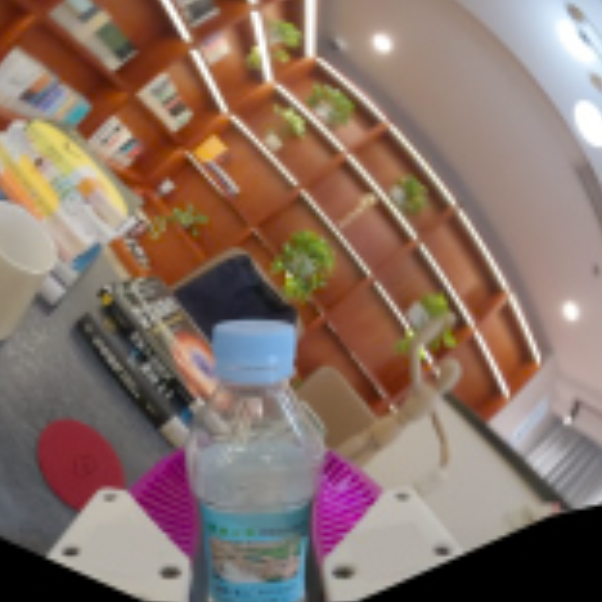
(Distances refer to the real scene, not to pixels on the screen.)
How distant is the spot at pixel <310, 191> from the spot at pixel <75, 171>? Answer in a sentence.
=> In the real scene, the spot at pixel <75, 171> and the spot at pixel <310, 191> are separated by 2.19 m, point to point.
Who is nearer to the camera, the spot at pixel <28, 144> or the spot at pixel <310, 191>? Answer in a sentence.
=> Of the spot at pixel <28, 144> and the spot at pixel <310, 191>, the lower depth value goes to the spot at pixel <28, 144>.
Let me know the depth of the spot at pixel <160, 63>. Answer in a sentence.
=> From the look of it, the spot at pixel <160, 63> is 1.29 m from the camera.
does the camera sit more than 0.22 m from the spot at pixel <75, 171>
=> yes
